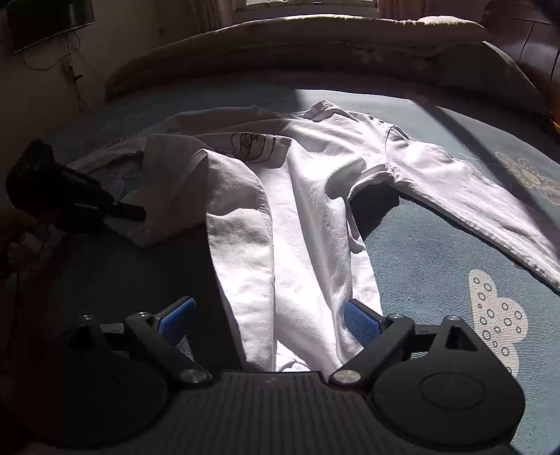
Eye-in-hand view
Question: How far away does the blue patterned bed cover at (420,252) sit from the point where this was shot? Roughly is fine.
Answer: 21 cm.

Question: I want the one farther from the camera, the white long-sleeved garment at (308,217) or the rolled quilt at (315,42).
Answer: The rolled quilt.

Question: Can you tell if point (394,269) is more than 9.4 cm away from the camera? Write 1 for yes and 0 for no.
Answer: 1

